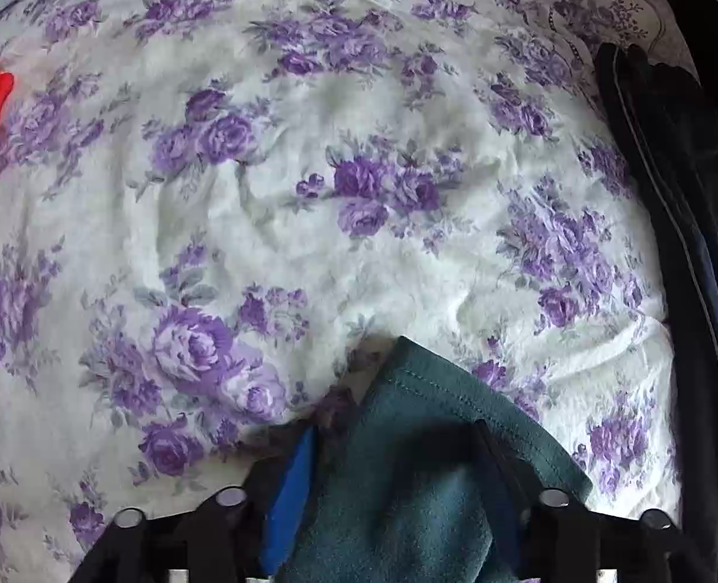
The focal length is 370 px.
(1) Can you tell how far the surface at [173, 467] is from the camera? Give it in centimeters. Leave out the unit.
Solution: 8.9
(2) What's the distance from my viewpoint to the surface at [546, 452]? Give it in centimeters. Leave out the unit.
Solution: 10.5
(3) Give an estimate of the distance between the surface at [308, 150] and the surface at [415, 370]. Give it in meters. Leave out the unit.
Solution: 0.085
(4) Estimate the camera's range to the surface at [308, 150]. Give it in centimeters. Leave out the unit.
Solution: 12.4
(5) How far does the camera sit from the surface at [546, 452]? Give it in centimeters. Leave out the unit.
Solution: 10.5
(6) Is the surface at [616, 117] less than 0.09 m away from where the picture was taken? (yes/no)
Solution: no
